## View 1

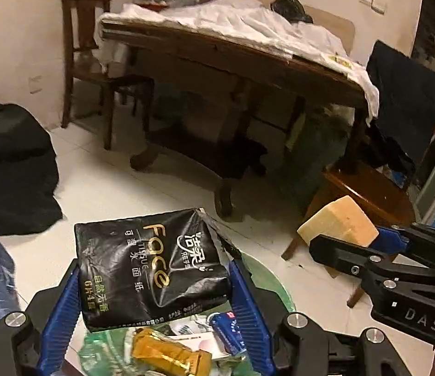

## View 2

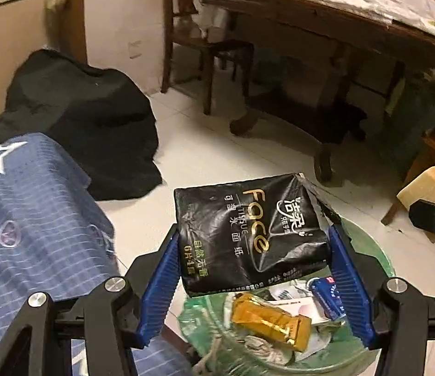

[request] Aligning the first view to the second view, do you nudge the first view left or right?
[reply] right
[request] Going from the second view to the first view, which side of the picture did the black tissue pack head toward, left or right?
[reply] left
